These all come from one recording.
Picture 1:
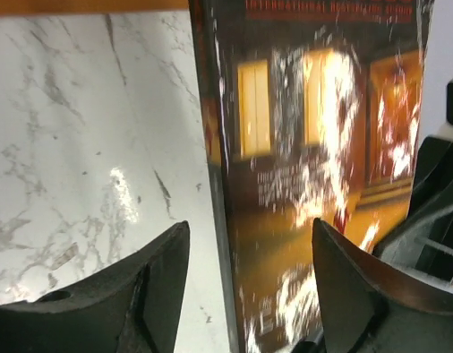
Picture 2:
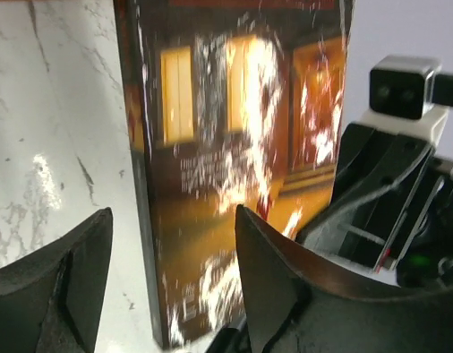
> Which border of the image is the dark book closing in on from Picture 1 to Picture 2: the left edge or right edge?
left edge
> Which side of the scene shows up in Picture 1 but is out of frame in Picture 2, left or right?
left
